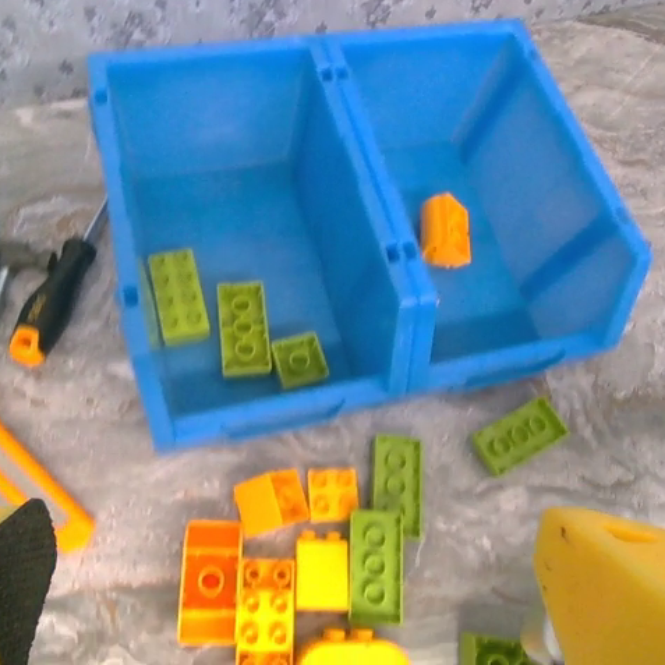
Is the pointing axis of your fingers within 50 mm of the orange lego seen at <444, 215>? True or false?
False
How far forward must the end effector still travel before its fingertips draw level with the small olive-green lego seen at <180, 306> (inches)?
10.9
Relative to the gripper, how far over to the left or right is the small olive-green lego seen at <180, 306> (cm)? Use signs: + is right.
-7.3
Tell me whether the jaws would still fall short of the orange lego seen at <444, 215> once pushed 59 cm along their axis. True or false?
False
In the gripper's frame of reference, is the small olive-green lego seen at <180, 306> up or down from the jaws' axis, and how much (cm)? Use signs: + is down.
7.4
